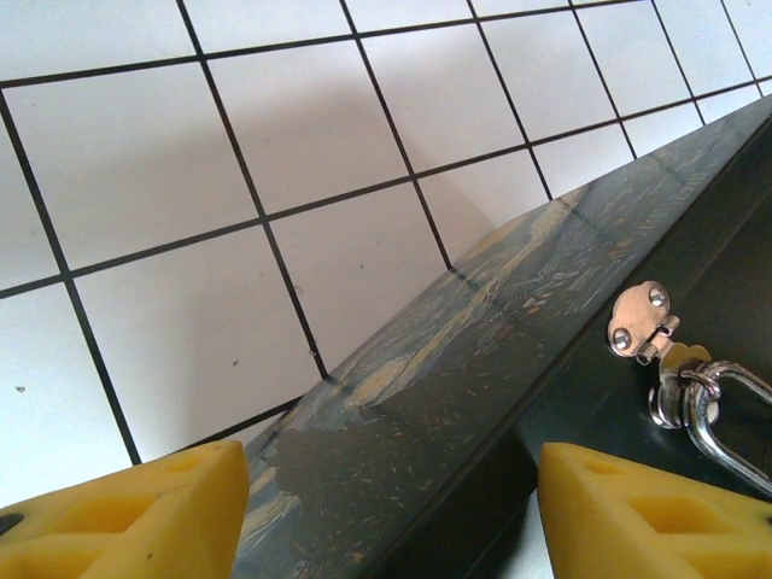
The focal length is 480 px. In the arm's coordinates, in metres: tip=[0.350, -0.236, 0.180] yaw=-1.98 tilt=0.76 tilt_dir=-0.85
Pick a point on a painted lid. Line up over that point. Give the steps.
Painted lid: pixel (483, 350)
Going straight down, the gripper lands at: (268, 424)
Gap right in the picture ≈ 0.039 m
Gap up in the picture ≈ 0.026 m
Picture right, in the arm's axes = (cos(yaw), sin(yaw)) = (cos(-1.98), sin(-1.98)) = (-0.398, -0.917)
Picture up, in the arm's axes = (-sin(yaw), cos(yaw)) = (0.917, -0.398)
Move = gap right * picture right + gap up * picture up = 0.039 * (-0.398, -0.917) + 0.026 * (0.917, -0.398) = (0.008, -0.046) m
Target = tip + move = (0.350, -0.236) + (0.008, -0.046) = (0.358, -0.282) m
Distance to move = sqrt(0.008^2 + (-0.046)^2) = 0.047 m
Lined up before moving (within 0.02 m)? 0.047 >= 0.02, so no
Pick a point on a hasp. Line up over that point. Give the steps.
Hasp: pixel (639, 323)
Going straight down, the gripper lands at: (268, 424)
Gap right in the picture ≈ 0.058 m
Gap up in the picture ≈ 0.030 m
Picture right, in the arm's axes = (cos(yaw), sin(yaw)) = (cos(-1.98), sin(-1.98)) = (-0.398, -0.917)
Picture up, in the arm's axes = (-sin(yaw), cos(yaw)) = (0.917, -0.398)
Move = gap right * picture right + gap up * picture up = 0.058 * (-0.398, -0.917) + 0.030 * (0.917, -0.398) = (0.004, -0.065) m
Target = tip + move = (0.350, -0.236) + (0.004, -0.065) = (0.354, -0.301) m
Distance to move = sqrt(0.004^2 + (-0.065)^2) = 0.065 m
Lined up before moving (within 0.02 m)? 0.065 >= 0.02, so no
